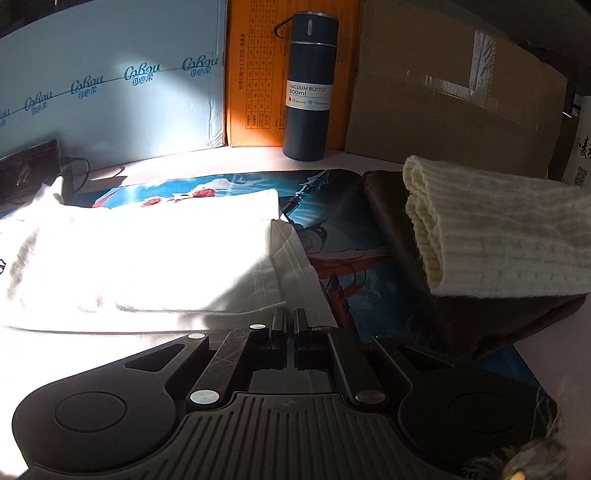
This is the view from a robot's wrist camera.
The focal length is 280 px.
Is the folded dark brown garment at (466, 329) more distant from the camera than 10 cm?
Yes
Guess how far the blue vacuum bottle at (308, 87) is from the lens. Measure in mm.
~334 mm
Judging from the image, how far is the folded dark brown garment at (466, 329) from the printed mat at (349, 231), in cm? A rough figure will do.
~14 cm
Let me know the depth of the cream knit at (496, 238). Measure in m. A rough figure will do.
~0.14 m
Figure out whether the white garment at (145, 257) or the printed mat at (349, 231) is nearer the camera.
The white garment
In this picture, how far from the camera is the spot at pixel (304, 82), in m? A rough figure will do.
~0.33 m
